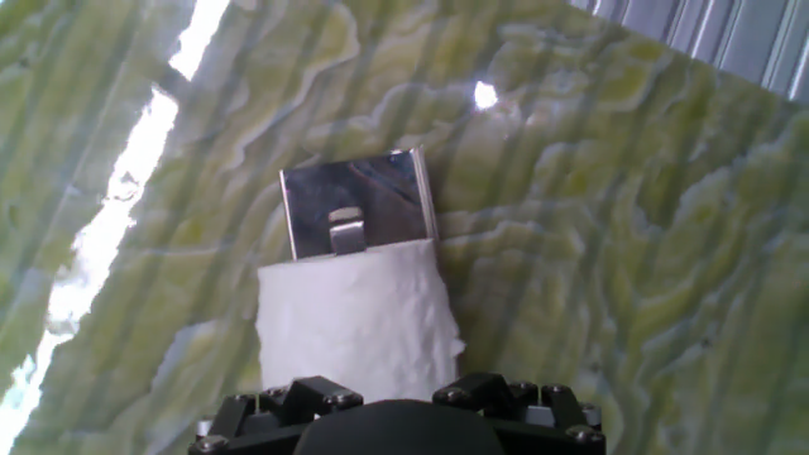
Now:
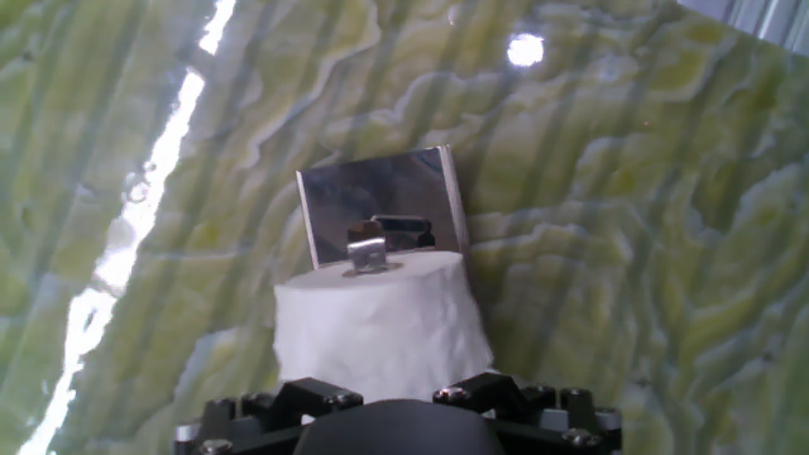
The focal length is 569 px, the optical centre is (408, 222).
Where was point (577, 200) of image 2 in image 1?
[535, 199]
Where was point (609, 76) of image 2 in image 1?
[563, 88]
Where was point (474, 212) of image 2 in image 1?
[443, 211]
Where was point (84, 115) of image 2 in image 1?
[75, 117]
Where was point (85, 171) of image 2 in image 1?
[75, 169]
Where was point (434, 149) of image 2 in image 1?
[407, 152]
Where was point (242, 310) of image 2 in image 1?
[224, 301]
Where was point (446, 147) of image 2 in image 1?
[419, 148]
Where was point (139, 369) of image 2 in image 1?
[124, 359]
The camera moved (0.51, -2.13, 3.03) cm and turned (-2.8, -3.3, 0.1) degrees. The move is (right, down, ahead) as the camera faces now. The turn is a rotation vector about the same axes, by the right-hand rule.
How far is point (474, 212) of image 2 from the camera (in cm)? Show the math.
Match in image 1: (443, 211)
Lens distortion: small
Without the rotation = (443, 211) rotated by (2.8, 3.3, -0.1) degrees = (476, 183)
Shift in y = 183 - 212 = -29 px
Pixels from centre = 183 - 222 = -39 px
Depth = (focal length * move down - pixels from centre * move ahead) / shift = (569 * (-2.13) - (-39) * 3.03) / (-29) = (-1211.97 - (-118.17)) / (-29) = -1093.8 / (-29) = 37.7 cm
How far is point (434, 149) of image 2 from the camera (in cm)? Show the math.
Match in image 1: (407, 152)
Lens distortion: small
Without the rotation = (407, 152) rotated by (2.8, 3.3, -0.1) degrees = (440, 123)
Shift in y = 123 - 149 = -26 px
Pixels from centre = 123 - 222 = -99 px
Depth = (focal length * move down - pixels from centre * move ahead) / shift = (569 * (-2.13) - (-99) * 3.03) / (-26) = (-1211.97 - (-299.97)) / (-26) = -912 / (-26) = 35.1 cm
